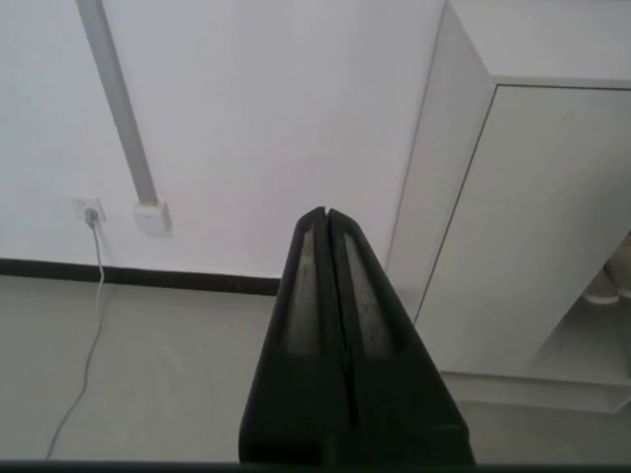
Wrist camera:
The cabinet located at (531, 237) — depth (centimeters)? A rough figure will do.
Answer:
63
Which one is less deep in the scene, pixel (296, 101) or pixel (58, 394)?
Answer:
pixel (296, 101)
Distance of pixel (293, 166) from the lens (centimeters)? A rough figure will do.
Answer:
90
For this image, is pixel (8, 83) less than 200 cm away from the camera?
Answer:
Yes.
What's the depth to pixel (335, 58) (centimeters)? A rough figure will do.
Answer:
74
Distance from camera to pixel (558, 41): does it exceed 22 cm?
Answer:
Yes.
Find the distance between pixel (72, 427) and the camera. In centimeters, please. A rough figure will do.
Answer:
93
